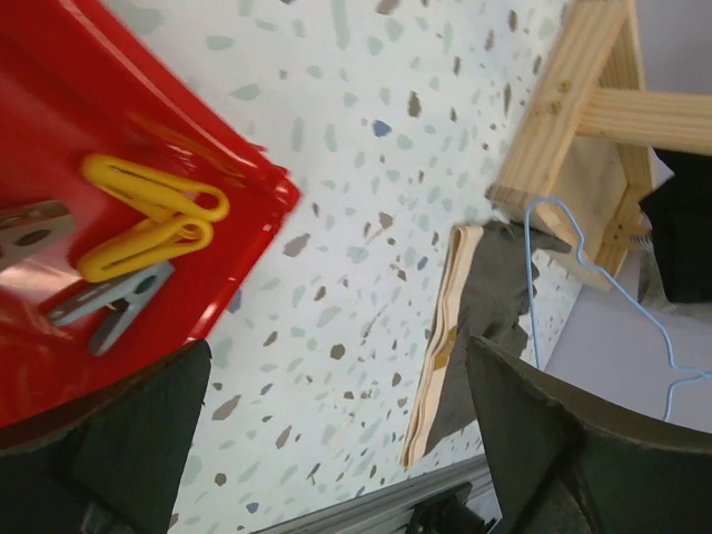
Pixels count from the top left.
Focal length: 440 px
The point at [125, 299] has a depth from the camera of 19.9 cm.
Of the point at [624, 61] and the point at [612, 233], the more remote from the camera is the point at [612, 233].
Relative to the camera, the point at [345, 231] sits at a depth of 31.6 cm.
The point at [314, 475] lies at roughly 39.9 cm from the camera.
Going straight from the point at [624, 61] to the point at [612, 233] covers 44.7 cm.
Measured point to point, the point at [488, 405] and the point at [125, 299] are 16.7 cm apart.
